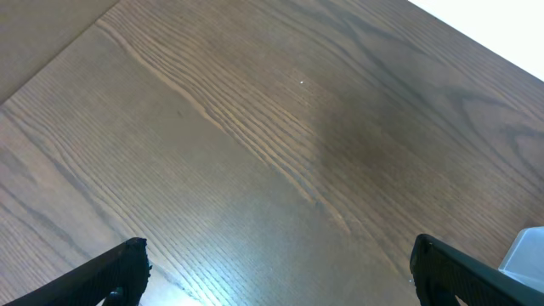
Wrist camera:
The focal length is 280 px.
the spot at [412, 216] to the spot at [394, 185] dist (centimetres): 4.4
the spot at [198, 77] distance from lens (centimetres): 41.4
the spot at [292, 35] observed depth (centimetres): 42.8
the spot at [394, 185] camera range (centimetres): 36.5
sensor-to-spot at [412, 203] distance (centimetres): 35.9
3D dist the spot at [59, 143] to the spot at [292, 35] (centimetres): 38.0
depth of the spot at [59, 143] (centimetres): 39.5
